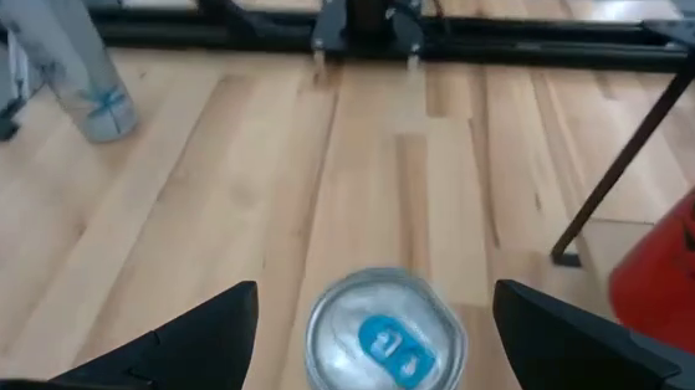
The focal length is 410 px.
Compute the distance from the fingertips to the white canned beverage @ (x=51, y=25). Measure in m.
0.347 meters
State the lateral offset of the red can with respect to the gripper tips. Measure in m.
right: 0.141 meters
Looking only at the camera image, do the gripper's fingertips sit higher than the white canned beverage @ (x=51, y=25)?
no
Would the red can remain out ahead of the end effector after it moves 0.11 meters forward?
no
